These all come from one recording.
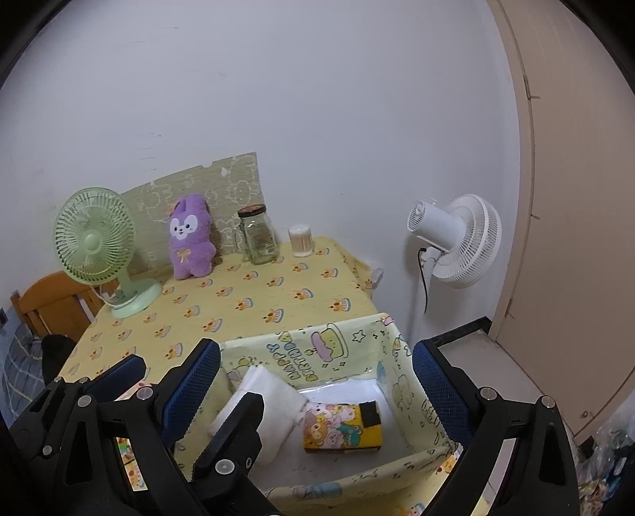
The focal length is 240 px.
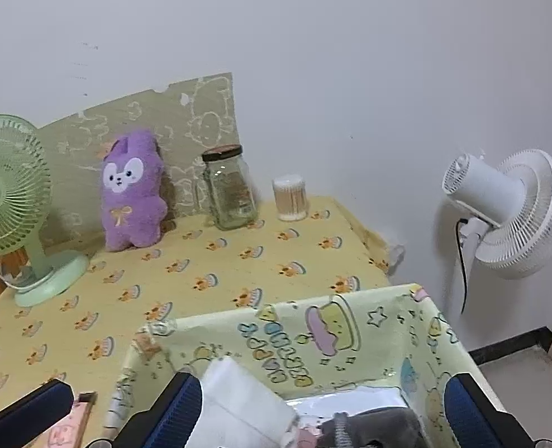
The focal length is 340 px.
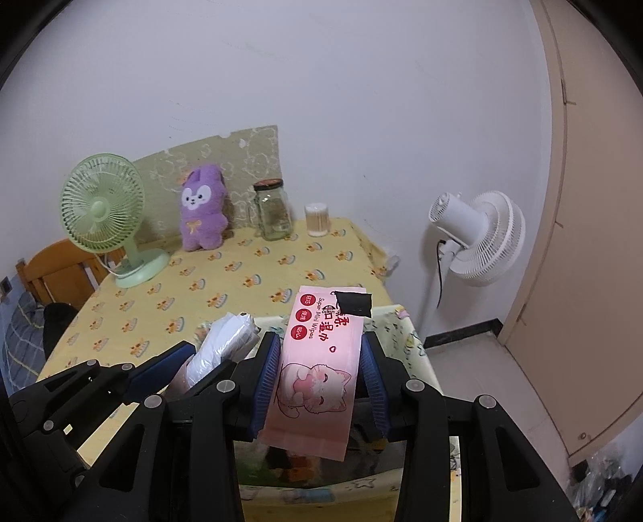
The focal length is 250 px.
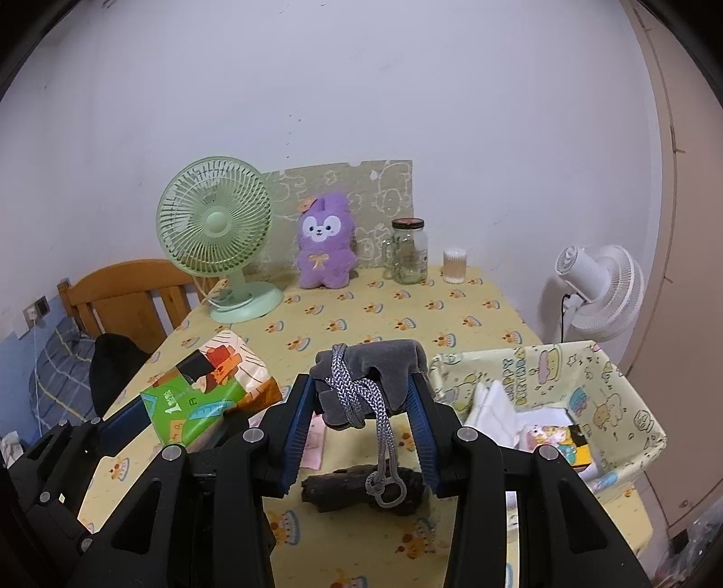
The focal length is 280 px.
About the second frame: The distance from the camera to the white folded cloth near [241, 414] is 18.7 cm.
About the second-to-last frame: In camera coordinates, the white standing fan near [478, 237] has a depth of 55.9 cm.
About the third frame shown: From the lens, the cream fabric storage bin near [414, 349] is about 18.1 cm away.
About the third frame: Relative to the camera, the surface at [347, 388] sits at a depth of 10.3 cm.
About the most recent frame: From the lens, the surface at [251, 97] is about 50.8 cm away.
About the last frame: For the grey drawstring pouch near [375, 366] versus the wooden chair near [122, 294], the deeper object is the wooden chair.
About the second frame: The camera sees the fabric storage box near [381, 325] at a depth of 21.8 cm.
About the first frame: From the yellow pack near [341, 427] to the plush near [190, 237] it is 55.6 cm.
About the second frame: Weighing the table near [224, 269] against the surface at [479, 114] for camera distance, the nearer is the table near [224, 269].
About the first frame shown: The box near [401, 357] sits 19.4 cm from the camera.
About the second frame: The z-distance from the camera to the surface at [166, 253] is 56.2 cm.
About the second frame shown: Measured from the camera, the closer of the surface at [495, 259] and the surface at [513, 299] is the surface at [495, 259].
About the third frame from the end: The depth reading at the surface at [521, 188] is 55.6 cm.
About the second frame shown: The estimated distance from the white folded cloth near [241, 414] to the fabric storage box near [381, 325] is 11.0 cm.
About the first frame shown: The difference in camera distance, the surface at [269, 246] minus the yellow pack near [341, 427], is 40.8 cm.
